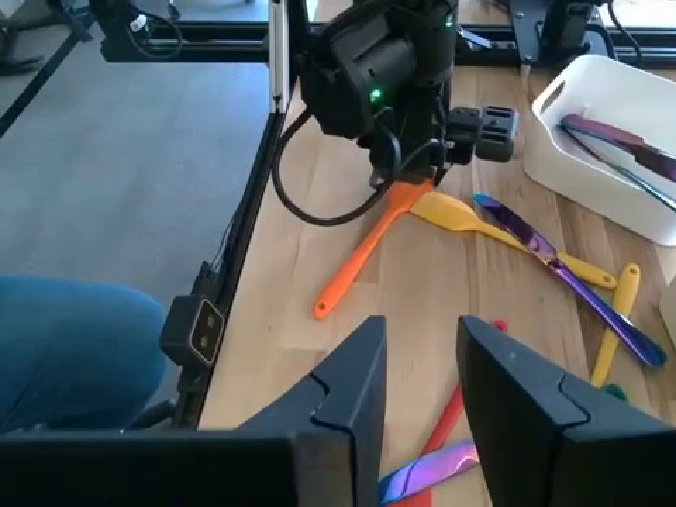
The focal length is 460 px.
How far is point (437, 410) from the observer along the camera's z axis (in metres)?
0.356

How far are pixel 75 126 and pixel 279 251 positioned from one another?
1.972 meters

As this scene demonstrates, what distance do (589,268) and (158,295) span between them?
1.329 meters

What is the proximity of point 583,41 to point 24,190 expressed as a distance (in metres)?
1.961

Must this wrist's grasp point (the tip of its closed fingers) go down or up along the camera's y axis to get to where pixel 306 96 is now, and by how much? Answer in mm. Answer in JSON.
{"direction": "up", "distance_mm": 132}

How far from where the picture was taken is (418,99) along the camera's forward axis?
0.362 m

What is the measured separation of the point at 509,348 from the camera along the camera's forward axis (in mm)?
82

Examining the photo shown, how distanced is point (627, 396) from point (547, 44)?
1.544 ft

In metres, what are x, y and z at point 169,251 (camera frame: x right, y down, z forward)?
(-0.548, -0.007, 1.569)

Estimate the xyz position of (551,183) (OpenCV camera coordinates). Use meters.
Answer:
(0.227, -0.074, 0.465)

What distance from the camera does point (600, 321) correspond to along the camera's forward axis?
38.1cm

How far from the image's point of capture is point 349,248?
0.459m

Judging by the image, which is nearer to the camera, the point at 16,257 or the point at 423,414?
the point at 423,414

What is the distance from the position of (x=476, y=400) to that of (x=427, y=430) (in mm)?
285

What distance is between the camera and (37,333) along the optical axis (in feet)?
2.138

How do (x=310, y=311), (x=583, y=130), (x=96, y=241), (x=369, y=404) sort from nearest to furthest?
(x=369, y=404)
(x=310, y=311)
(x=583, y=130)
(x=96, y=241)

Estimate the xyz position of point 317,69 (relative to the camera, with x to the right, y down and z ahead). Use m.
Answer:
(-0.013, -0.123, 0.308)

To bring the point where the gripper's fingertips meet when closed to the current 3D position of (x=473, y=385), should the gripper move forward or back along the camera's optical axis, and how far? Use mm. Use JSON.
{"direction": "back", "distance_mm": 18}

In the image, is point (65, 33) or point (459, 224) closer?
point (459, 224)

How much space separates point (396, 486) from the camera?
0.319 metres

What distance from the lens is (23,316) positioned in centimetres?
65.5

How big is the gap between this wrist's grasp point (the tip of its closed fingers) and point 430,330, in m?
0.299

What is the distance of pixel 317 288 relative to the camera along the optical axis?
0.436 m

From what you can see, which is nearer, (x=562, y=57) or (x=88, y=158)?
(x=562, y=57)

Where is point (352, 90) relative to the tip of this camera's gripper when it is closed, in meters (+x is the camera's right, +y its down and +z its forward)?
(-0.012, -0.124, 0.190)

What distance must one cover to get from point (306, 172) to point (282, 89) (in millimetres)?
139

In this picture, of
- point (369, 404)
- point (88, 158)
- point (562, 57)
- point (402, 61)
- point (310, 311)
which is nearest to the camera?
point (369, 404)
